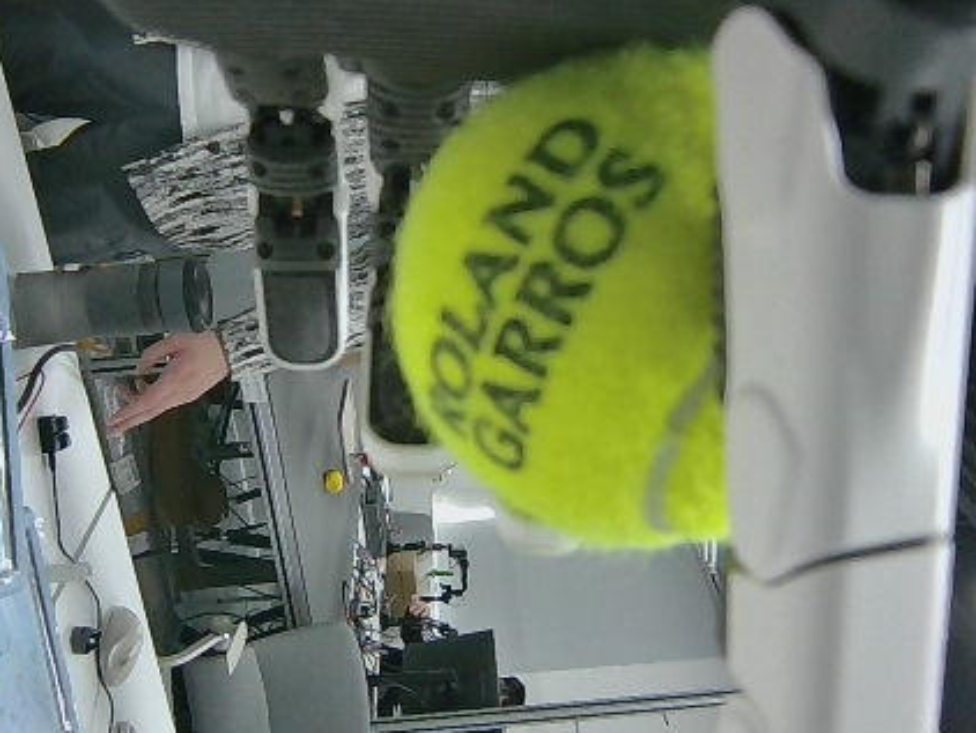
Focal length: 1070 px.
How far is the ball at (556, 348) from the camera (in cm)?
10.2
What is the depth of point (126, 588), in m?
1.28
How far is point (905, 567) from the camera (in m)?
0.08
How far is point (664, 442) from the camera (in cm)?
9.8
